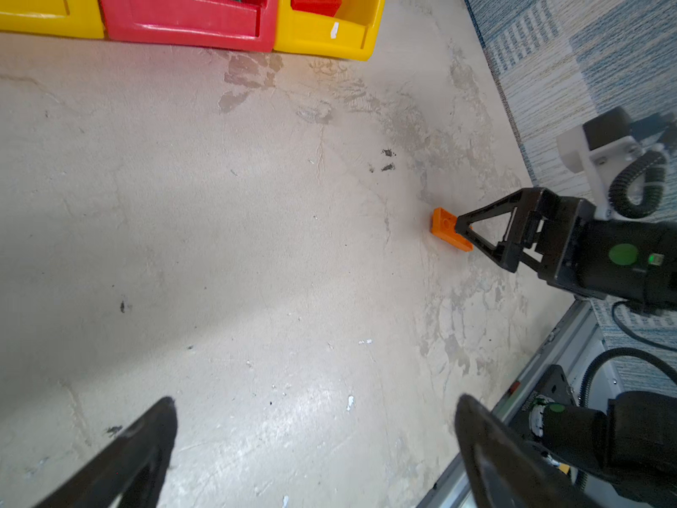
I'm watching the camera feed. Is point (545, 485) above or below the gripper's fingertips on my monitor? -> below
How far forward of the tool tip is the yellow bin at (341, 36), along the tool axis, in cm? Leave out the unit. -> 27.1
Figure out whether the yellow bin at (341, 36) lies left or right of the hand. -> right
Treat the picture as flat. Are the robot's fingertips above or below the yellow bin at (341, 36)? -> below
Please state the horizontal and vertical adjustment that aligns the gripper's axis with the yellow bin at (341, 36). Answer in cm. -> right 3.0, then up 13.3
